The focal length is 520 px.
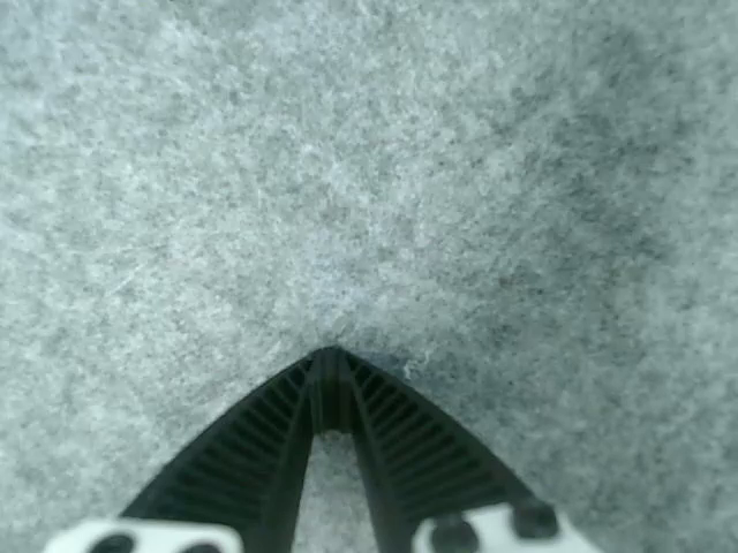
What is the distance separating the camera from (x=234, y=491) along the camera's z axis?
84 mm

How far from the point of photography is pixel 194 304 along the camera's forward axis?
0.445 ft

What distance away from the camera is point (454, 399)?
0.473 feet

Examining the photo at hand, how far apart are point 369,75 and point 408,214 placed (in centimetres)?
3.5

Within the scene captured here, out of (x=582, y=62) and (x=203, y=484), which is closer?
(x=203, y=484)

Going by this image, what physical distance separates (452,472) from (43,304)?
0.110m

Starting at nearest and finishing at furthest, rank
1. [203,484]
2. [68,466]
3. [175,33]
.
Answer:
[203,484] < [175,33] < [68,466]

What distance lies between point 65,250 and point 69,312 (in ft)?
0.053

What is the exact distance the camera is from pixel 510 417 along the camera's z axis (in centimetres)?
14.6

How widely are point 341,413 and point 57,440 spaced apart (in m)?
0.083

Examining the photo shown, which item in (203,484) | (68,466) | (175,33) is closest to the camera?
(203,484)

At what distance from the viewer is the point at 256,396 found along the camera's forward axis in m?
0.107

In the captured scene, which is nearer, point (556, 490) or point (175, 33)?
point (175, 33)

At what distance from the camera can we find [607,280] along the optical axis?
139mm

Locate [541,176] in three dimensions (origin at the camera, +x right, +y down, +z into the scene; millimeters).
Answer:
(45, -26, 134)

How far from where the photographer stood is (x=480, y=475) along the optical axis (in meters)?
0.086

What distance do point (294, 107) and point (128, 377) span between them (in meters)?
0.083

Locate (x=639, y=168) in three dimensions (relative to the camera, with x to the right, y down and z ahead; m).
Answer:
(0.070, -0.028, 0.134)

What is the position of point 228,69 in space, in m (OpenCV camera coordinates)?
(-0.033, -0.050, 0.125)

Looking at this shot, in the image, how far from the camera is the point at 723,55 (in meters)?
0.130

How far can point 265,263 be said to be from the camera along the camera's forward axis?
5.29 inches
